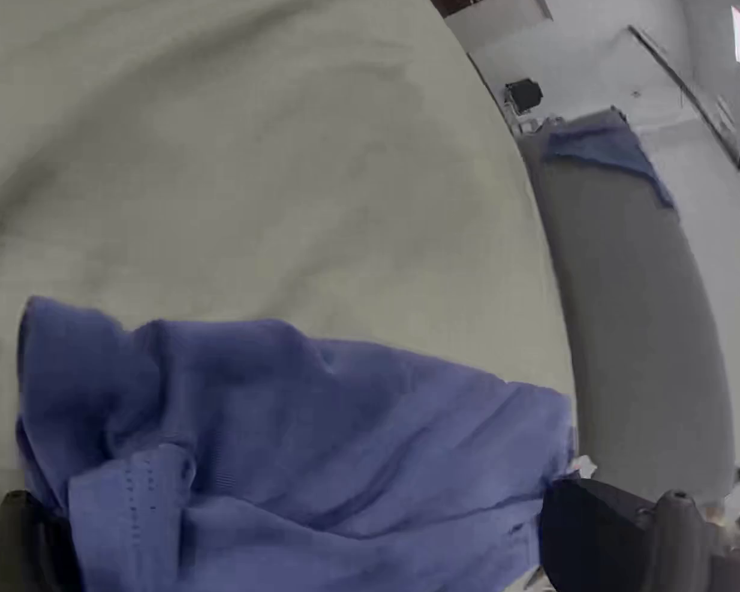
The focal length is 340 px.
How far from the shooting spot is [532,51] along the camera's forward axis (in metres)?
5.51

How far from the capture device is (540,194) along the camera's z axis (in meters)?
1.19

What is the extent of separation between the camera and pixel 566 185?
1123 millimetres

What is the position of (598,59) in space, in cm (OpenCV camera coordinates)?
(499.5, -518.9, 521.2)

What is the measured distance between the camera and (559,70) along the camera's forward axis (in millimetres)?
5762

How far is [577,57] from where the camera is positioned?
5.34 meters

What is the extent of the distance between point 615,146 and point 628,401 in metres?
0.92

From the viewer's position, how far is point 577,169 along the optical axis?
1113 millimetres

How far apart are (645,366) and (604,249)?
403 millimetres

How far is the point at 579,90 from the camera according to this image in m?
6.04

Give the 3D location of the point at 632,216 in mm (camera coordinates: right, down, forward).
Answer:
(891, -282, 927)

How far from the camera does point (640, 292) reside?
843mm

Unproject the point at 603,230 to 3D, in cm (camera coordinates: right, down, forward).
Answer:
(79.5, -23.4, 98.3)

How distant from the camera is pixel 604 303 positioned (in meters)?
0.91
